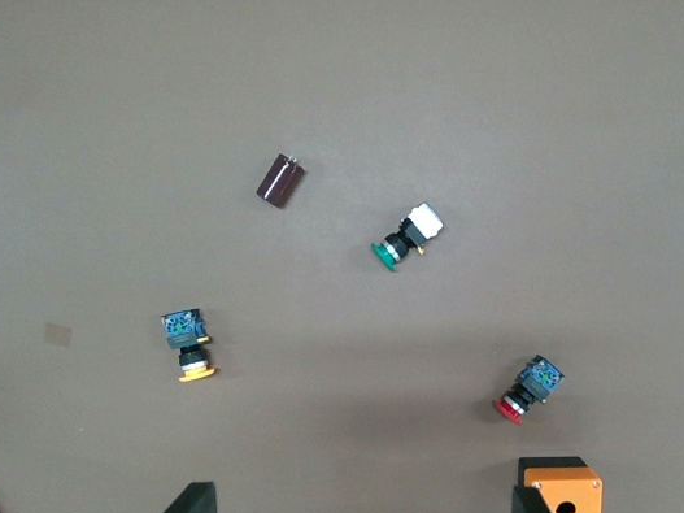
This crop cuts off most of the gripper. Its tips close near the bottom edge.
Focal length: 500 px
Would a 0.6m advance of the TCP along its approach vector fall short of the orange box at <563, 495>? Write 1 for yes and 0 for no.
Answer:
0
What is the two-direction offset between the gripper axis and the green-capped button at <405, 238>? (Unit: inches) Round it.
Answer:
right by 1in, up by 4in
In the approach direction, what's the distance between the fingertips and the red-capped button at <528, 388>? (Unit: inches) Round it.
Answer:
approximately 15in
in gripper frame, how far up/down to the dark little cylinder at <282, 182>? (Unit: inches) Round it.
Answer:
up by 6in
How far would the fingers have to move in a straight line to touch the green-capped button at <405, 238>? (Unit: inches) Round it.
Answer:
approximately 16in
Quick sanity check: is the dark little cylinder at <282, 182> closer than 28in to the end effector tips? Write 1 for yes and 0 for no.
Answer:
1
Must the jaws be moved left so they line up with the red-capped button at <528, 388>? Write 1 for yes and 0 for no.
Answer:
0
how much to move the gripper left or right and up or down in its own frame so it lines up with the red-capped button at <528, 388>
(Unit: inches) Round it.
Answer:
right by 6in, down by 3in
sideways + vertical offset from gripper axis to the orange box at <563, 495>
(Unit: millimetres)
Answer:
right by 191mm, down by 182mm
